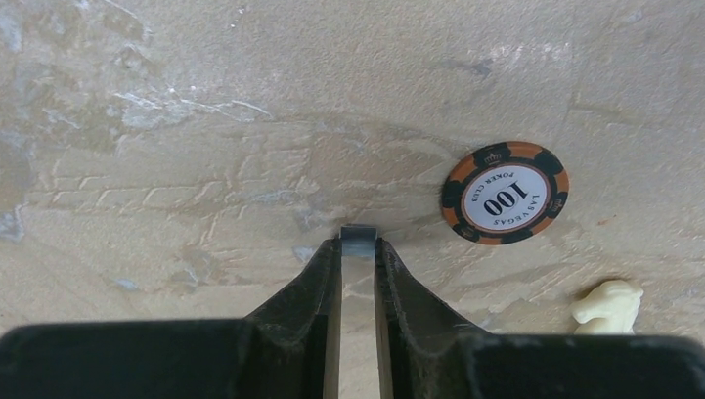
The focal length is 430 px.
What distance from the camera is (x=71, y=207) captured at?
0.485 feet

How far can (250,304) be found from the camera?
0.578 ft

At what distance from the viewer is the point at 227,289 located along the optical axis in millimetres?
171

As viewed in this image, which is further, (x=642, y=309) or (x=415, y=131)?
(x=642, y=309)

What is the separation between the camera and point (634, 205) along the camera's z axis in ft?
0.453

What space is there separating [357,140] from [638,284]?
0.125m

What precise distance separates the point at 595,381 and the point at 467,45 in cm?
9.1

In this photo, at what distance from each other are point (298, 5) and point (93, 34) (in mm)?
55

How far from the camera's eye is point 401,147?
128mm

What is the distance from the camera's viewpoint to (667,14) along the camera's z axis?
102mm

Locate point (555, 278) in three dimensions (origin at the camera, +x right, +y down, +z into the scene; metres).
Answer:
(0.078, 0.030, 0.160)

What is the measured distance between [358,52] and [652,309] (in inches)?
6.26

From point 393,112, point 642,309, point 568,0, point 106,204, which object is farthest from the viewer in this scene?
point 642,309

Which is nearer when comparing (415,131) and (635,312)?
(415,131)

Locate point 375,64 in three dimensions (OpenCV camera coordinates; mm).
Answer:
(6, -36, 113)

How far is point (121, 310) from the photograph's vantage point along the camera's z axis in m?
0.181

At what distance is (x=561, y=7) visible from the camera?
0.102 metres

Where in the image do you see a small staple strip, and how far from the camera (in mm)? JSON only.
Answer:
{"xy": [358, 239], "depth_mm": 146}
